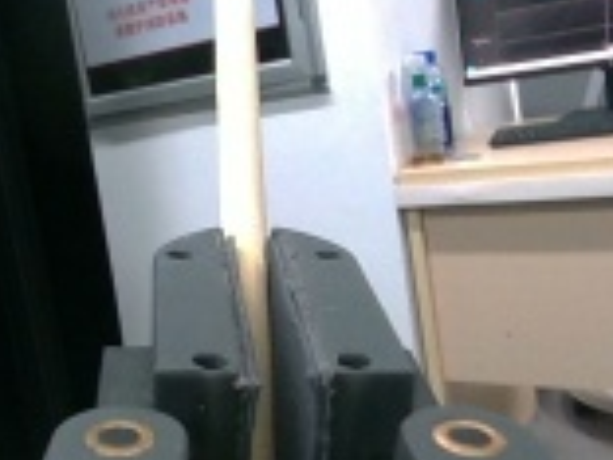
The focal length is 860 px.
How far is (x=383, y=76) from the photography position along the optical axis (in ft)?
5.224

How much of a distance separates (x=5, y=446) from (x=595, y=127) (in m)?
1.369

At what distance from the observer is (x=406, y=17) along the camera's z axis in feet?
5.544

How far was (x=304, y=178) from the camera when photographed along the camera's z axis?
1715 mm

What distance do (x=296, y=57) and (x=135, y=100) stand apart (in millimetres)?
402

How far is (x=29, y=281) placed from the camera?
1.698m

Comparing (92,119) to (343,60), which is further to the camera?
(92,119)

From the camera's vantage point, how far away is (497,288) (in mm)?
1618

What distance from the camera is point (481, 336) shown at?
166.1 cm

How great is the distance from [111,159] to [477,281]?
84.6cm

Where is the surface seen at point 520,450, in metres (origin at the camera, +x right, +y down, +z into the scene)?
(0.017, 0.018, 0.072)

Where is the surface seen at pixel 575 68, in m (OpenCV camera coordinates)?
(0.531, -0.324, 1.831)

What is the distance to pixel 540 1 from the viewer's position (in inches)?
71.51

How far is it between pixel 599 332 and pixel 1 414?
120.3 centimetres

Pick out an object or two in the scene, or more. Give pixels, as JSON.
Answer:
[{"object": "stick", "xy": [241, 72]}]

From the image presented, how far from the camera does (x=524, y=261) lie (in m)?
1.579
